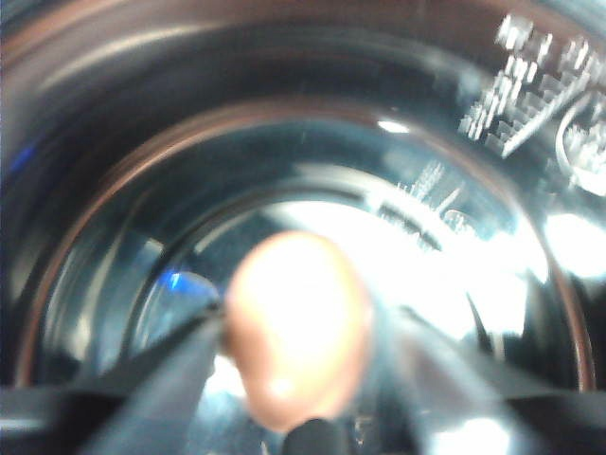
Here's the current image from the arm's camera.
> Give me the width of the reddish-brown egg at pixel <297, 322>, please.
[a] 8 cm
[b] 5 cm
[c] 3 cm
b
> Camera distance of the shiny inner bowl at pixel <114, 237>?
[a] 11 cm
[b] 17 cm
b
> Estimate how far the shiny inner bowl at pixel <114, 237> lies from the reddish-brown egg at pixel <297, 322> in the physical scene.
[a] 9 cm
[b] 20 cm
[c] 41 cm
a
> What is the distance between the camera and the reddish-brown egg at pixel <297, 322>?
[a] 27 cm
[b] 12 cm
b
